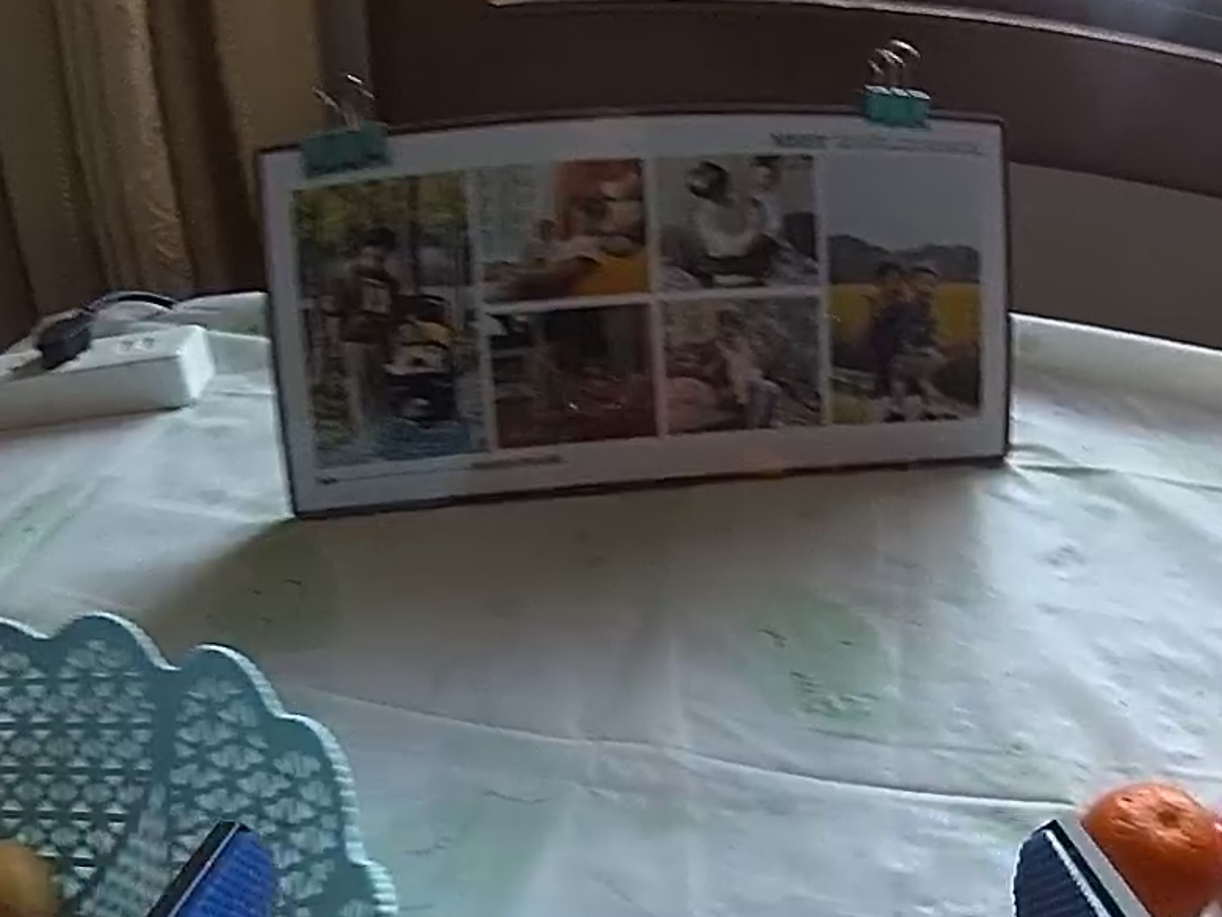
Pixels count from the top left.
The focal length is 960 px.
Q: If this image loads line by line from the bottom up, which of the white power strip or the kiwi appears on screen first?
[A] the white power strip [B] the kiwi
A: [B]
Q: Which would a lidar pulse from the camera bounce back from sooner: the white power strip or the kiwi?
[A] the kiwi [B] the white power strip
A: [A]
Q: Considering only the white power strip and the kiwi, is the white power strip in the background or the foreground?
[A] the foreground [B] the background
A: [B]
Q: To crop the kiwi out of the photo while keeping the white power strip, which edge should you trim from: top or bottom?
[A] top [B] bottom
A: [B]
